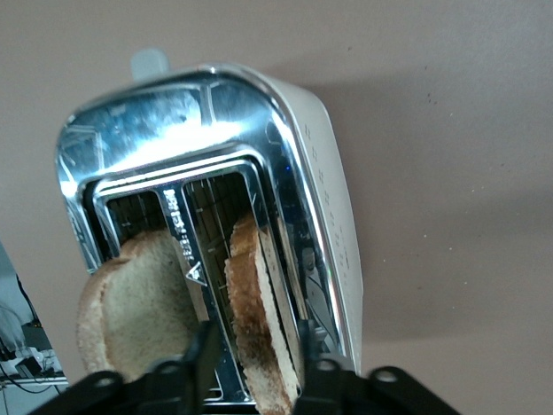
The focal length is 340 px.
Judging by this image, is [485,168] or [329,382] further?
[485,168]

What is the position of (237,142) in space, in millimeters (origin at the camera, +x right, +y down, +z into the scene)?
(-19, -31, 165)

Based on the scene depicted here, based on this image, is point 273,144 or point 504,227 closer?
point 273,144

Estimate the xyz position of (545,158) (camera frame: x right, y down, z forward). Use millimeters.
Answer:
(233, -43, 294)

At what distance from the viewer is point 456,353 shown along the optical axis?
0.361 metres

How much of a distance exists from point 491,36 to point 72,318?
23.26 inches

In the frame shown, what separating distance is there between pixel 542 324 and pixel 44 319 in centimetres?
62.5

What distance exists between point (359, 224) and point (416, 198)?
6.0cm

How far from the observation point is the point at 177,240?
18.8cm

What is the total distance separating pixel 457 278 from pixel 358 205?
0.405 feet

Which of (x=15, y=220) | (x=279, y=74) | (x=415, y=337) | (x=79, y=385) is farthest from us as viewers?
(x=15, y=220)

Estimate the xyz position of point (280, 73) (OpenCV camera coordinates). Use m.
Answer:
(0.004, -0.128, 0.328)

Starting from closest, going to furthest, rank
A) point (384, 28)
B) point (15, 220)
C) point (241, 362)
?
point (241, 362) < point (384, 28) < point (15, 220)

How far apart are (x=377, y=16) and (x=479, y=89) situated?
10.8cm

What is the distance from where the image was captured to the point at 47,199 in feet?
1.430

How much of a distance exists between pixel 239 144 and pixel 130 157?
2.40 inches

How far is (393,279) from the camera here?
1.168 feet

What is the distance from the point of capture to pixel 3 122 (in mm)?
420

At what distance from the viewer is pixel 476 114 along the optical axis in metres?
0.298

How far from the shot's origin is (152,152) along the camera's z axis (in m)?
0.176

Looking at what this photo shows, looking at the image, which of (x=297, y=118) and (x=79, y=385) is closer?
(x=79, y=385)

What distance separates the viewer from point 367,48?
30.5cm

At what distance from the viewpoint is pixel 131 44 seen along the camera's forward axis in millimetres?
355
